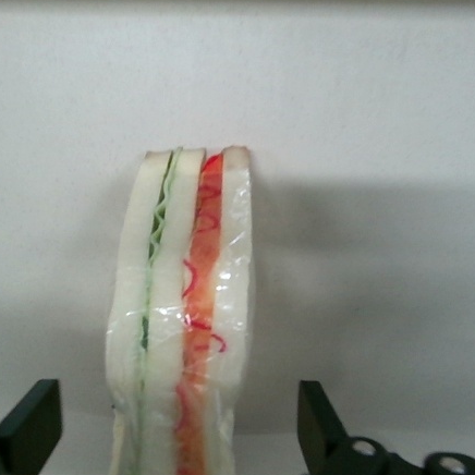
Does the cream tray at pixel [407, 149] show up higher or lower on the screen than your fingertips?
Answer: Higher
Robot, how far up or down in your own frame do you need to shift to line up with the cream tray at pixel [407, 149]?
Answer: Up 3.6 in
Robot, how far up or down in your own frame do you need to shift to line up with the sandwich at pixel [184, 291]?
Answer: Up 1.7 in
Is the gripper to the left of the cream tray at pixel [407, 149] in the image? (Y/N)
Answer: Y
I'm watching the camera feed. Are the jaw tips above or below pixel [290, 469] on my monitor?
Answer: Above
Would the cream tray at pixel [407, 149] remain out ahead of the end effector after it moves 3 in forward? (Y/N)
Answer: N
